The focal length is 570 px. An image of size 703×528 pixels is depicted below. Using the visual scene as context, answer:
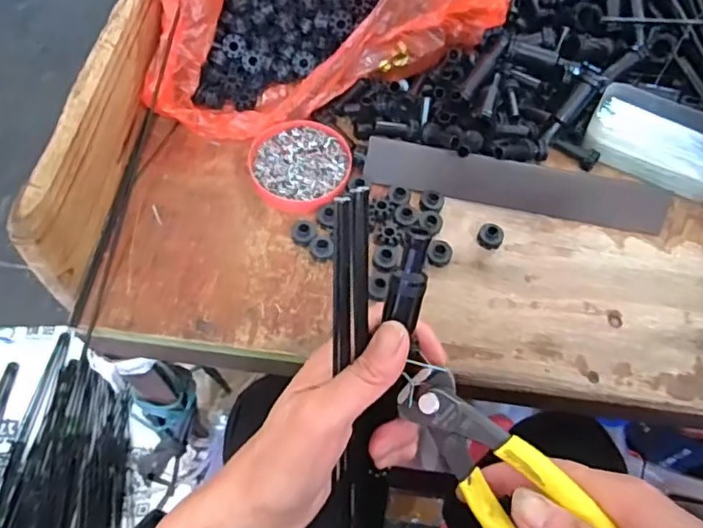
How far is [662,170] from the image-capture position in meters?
0.470

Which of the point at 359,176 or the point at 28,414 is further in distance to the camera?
the point at 28,414

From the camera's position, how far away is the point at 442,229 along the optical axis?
17.85 inches

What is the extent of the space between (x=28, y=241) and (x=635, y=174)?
458 millimetres

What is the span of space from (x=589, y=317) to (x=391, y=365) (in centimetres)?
22.5

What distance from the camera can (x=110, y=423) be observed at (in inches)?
43.21

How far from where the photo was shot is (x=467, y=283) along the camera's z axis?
1.412ft

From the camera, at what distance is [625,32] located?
54.2 centimetres

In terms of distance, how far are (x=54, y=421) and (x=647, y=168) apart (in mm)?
1098

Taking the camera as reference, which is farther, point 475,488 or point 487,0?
point 487,0

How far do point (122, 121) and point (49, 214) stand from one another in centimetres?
12.0

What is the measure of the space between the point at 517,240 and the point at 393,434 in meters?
0.220

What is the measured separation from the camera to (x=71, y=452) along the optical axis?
1.073 meters

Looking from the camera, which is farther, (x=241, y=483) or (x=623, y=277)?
(x=623, y=277)

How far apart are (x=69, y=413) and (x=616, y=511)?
1101 millimetres

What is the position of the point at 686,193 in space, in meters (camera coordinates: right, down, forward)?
(0.275, -0.058, 0.469)

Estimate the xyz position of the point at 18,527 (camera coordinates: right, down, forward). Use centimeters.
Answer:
(-58.5, 46.3, 101.0)

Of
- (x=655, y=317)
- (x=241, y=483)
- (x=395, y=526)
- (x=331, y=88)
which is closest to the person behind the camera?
(x=241, y=483)

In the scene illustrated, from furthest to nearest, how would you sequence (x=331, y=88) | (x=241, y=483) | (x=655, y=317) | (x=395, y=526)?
(x=395, y=526), (x=331, y=88), (x=655, y=317), (x=241, y=483)

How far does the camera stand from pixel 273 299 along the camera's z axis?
41.0 cm

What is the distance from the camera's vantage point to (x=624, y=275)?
44.4cm

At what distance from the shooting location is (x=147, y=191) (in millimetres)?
453

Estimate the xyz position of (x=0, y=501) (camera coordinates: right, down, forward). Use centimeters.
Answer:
(-62.7, 42.3, 102.5)
